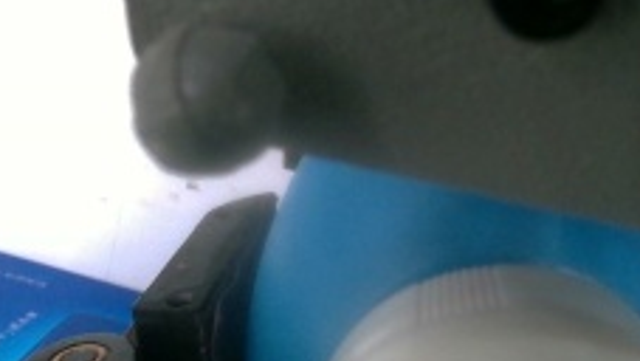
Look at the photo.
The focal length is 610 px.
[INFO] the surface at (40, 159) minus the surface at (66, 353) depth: 32.4 cm
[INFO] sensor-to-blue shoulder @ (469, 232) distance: 7.0 cm
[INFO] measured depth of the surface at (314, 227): 8.0 cm
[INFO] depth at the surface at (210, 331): 7.7 cm
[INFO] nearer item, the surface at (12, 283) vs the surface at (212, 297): the surface at (212, 297)
